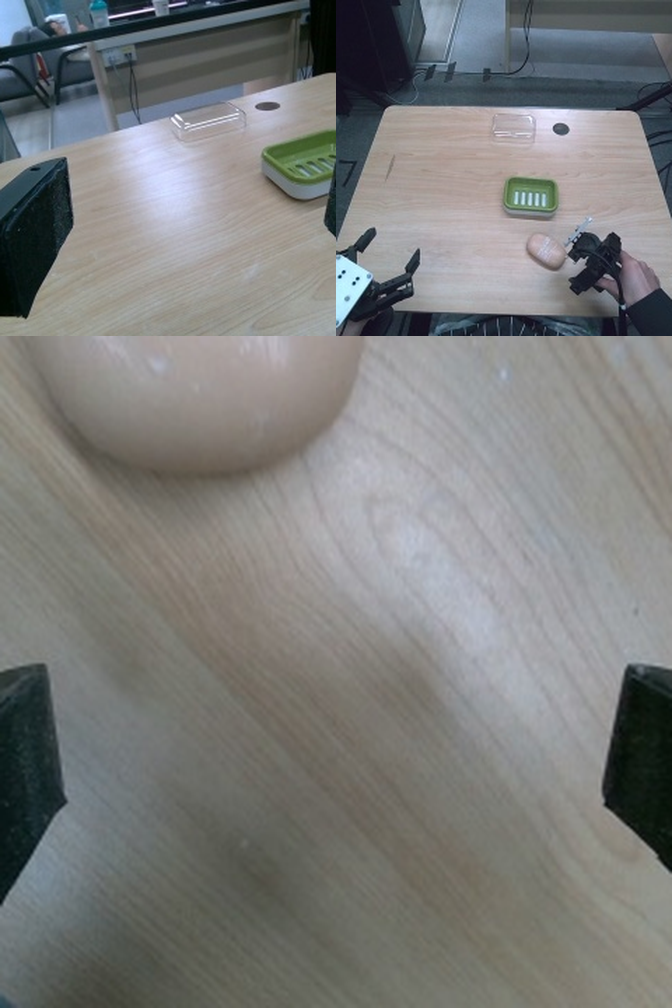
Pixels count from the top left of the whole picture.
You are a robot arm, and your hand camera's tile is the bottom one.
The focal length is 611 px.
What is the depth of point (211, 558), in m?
0.117
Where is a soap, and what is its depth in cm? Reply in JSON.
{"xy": [197, 390], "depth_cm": 9.1}
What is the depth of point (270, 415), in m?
0.096
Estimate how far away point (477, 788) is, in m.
0.131
